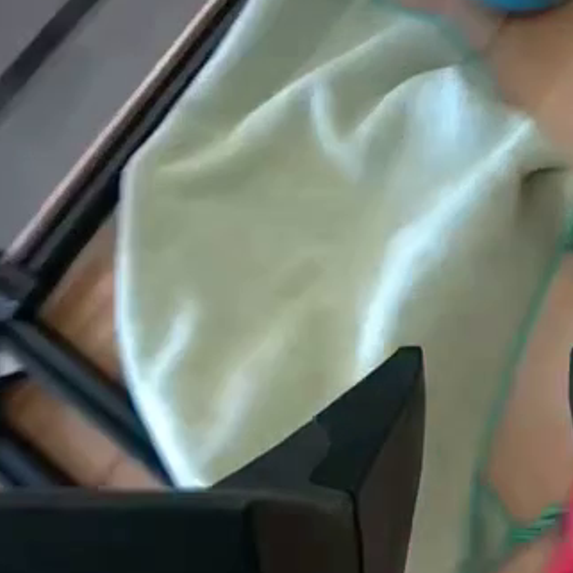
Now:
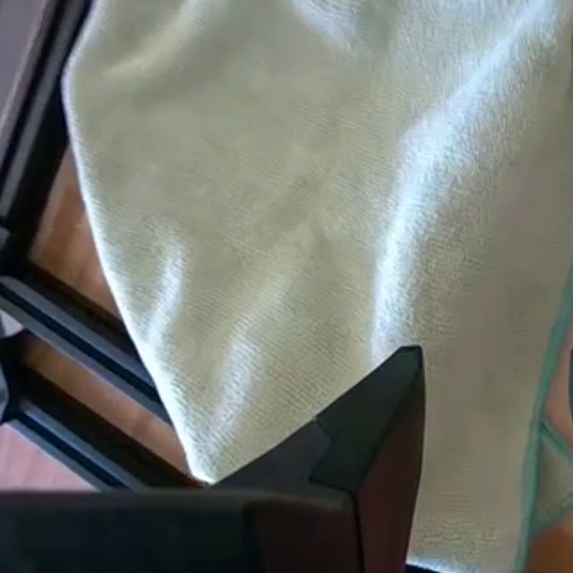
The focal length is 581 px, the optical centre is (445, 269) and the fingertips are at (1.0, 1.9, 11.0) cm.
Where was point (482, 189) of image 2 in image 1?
[450, 273]
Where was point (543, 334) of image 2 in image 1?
[485, 398]
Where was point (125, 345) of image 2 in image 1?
[117, 391]
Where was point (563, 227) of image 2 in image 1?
[504, 315]
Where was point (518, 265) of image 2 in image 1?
[473, 335]
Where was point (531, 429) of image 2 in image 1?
[470, 487]
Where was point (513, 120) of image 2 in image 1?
[475, 227]
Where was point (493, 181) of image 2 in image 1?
[458, 268]
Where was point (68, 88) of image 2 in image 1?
[128, 176]
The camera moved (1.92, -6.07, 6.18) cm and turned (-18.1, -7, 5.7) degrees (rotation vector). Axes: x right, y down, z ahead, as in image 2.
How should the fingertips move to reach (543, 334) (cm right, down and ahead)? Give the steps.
Same point in image 1: (485, 398)
Lens distortion: small
With the camera's turn undone = (485, 398) rotated by (18.1, 7, -5.7) degrees = (560, 205)
Disparity in y = 205 − 334 = -129 px
Pixels from centre = 205 − 269 = -64 px
Depth = (focal length × move down − pixels from centre × move ahead) ÷ disparity = (581 × (-6.07) − (-64) × 6.18) ÷ (-129) = (-3526.67 − (-395.52)) ÷ (-129) = -3131.15 ÷ (-129) = 24.3 cm
Right of the camera = (x − centre x) × depth ÷ focal length = (543 − 445) × 24.3 ÷ 581 = 4.1 cm
Down from the camera = (y − centre y) × depth ÷ focal length = (334 − 269) × 24.3 ÷ 581 = 2.7 cm
From the fingertips = (right, down, depth) − fingertips = (4.1, 2.7, 24.3) − (1.0, 1.9, 11.0) = (3.1, 0.8, 13.3) cm
Between the fingers? no
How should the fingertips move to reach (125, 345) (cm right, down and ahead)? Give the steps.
Same point in image 1: (117, 391)
Lens distortion: small
With the camera's turn undone = (117, 391) rotated by (18.1, 7, -5.7) degrees = (215, 230)
Disparity in y = 230 − 345 = -115 px
Pixels from centre = 230 − 269 = -39 px
Depth = (focal length × move down − pixels from centre × move ahead) ÷ disparity = (581 × (-6.07) − (-39) × 6.18) ÷ (-115) = (-3526.67 − (-241.02)) ÷ (-115) = -3285.65 ÷ (-115) = 28.6 cm
Right of the camera ≈ -15.9 cm
Down from the camera ≈ 3.8 cm
From the fingertips = (right, down, depth) − fingertips = (-15.9, 3.8, 28.6) − (1.0, 1.9, 11.0) = (-16.9, 1.9, 17.6) cm
Between the fingers? no
